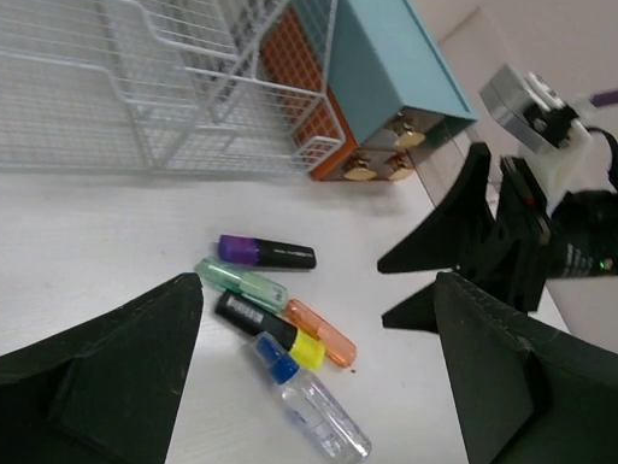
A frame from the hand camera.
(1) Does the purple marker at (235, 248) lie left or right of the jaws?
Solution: left
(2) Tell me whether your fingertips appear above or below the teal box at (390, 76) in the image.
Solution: below
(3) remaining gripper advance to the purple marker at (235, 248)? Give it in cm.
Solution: 16.9
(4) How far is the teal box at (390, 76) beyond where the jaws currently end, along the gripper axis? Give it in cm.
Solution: 33.8
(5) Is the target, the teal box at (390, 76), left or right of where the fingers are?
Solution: right
